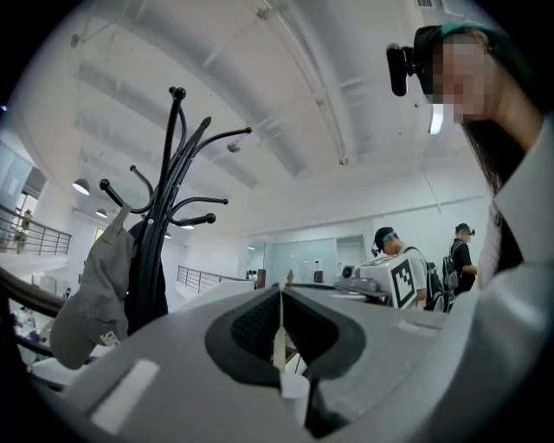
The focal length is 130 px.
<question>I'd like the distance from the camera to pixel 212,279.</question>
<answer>About 403.7 centimeters.</answer>
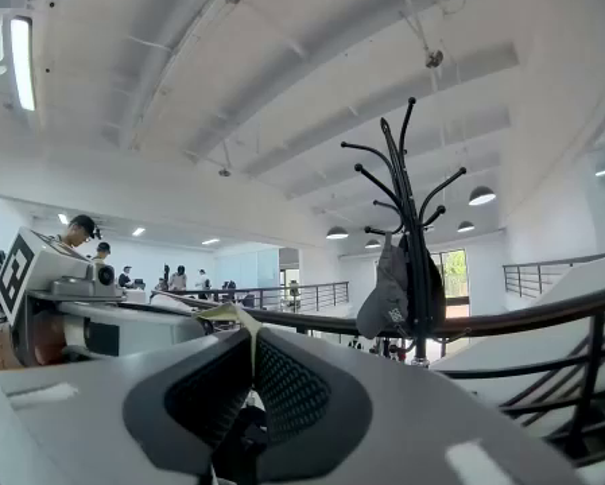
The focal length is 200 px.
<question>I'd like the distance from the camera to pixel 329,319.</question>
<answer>About 103.0 centimeters.</answer>
